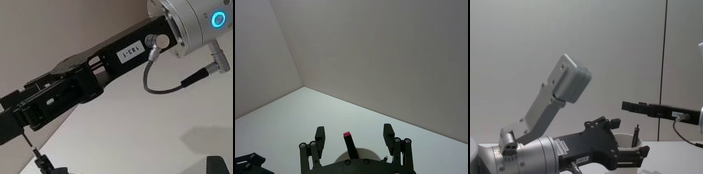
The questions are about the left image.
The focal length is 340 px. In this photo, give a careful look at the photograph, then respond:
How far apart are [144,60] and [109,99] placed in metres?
0.402

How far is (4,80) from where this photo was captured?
22.02 inches

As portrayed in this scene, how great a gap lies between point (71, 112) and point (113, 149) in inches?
6.98

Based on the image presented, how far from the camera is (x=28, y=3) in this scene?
0.607 metres

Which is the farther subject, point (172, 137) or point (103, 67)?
point (172, 137)

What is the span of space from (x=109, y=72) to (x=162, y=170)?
0.230 m

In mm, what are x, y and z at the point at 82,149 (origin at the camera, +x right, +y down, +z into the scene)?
(-55, 100, 555)

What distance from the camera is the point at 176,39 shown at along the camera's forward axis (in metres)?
0.264

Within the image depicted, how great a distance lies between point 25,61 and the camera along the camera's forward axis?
59.5 centimetres

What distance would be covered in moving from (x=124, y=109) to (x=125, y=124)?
4.8cm

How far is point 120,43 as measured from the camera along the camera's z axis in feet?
0.831

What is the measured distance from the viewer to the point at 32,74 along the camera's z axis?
0.606 meters

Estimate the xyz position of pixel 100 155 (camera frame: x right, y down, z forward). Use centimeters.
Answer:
(-2.4, 10.3, 52.3)

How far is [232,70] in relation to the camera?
0.586m

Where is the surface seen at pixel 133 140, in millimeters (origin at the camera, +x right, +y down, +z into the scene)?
(26, 80, 522)

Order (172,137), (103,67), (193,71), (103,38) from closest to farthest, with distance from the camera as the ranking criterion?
(103,67) < (172,137) < (193,71) < (103,38)

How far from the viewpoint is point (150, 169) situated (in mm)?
453

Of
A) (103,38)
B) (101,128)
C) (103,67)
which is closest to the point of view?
(103,67)

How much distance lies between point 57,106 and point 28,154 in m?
0.391

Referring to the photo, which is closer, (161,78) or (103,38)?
(161,78)

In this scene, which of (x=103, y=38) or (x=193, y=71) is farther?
(x=103, y=38)

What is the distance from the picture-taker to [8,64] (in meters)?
0.567
